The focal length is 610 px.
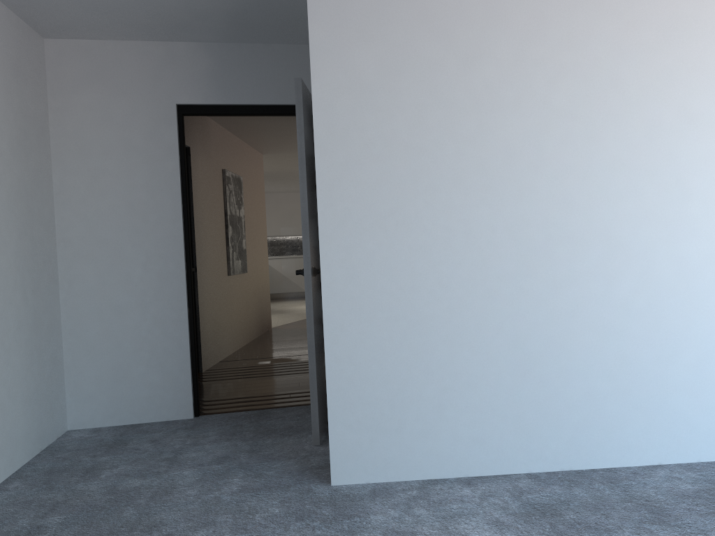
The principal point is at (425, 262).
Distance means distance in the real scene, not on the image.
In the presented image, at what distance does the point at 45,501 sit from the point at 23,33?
2619mm

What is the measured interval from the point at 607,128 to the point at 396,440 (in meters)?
1.74

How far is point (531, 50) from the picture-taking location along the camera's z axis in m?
2.82

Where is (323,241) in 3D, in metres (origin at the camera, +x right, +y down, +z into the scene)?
(-0.46, -0.09, 2.79)

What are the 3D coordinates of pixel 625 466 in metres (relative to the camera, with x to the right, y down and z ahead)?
(0.94, 0.96, 2.89)

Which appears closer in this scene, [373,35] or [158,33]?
[373,35]

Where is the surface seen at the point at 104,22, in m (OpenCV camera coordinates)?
(-1.91, -1.43, 3.67)

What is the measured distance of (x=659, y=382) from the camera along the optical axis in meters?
2.89

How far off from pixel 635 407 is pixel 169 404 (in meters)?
2.94

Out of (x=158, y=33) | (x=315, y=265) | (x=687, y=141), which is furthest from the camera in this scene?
(x=158, y=33)

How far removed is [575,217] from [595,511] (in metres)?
1.27

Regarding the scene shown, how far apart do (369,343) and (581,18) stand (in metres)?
1.79

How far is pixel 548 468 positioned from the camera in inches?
113

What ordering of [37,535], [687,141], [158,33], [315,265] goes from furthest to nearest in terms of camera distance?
[158,33] → [315,265] → [687,141] → [37,535]

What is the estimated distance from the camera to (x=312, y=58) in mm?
2774

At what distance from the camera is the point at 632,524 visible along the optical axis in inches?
90.8

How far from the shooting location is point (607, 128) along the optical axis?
2849 mm

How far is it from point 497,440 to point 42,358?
2.71 metres

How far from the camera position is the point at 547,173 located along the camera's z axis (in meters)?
2.84

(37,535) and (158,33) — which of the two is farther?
(158,33)

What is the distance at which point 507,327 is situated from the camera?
2.85 m

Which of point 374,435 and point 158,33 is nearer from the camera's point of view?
point 374,435

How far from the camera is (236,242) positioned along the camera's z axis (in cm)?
702
